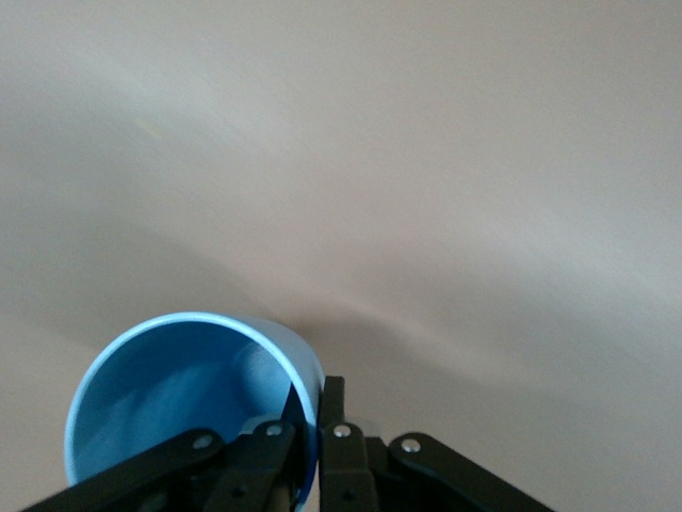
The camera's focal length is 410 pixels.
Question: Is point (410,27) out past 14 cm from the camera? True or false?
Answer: true

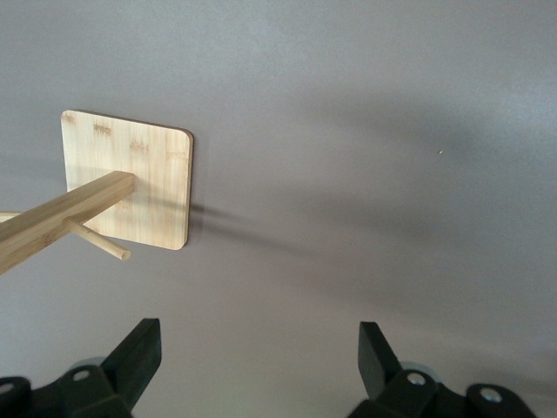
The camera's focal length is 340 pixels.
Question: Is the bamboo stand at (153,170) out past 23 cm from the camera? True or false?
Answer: true

